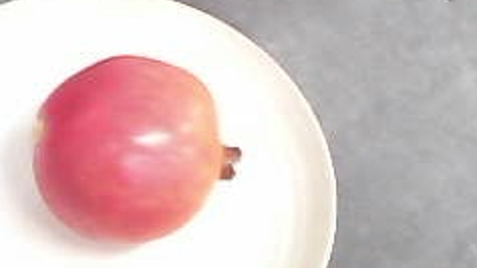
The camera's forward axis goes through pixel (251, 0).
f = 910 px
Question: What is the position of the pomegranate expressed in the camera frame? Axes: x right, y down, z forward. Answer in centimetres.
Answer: [-4.8, 6.1, 36.2]

